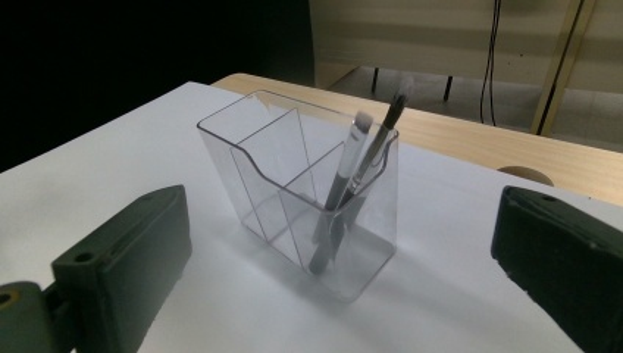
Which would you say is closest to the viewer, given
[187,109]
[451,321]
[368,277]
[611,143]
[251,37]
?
[451,321]

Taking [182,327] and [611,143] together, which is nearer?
[182,327]

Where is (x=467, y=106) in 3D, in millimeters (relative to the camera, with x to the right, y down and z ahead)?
(785, -346, 1589)

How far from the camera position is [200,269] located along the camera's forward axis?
249 millimetres

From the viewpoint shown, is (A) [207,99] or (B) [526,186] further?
(A) [207,99]

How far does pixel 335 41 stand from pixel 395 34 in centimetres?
32.2

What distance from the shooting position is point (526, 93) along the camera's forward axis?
1579 millimetres

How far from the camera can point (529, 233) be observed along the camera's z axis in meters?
0.075

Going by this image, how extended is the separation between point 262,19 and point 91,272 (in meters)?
1.158

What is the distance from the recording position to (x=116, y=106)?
2.627 feet

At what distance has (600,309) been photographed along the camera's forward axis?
6.2 cm

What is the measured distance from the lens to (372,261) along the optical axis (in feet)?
0.676

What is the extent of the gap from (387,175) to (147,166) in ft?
1.023

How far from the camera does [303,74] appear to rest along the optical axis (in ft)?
4.341

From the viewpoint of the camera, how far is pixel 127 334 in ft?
0.207

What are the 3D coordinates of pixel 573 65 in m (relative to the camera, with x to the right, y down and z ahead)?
(0.902, -0.378, 1.087)

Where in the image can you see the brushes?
(353, 183)

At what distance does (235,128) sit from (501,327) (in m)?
0.215
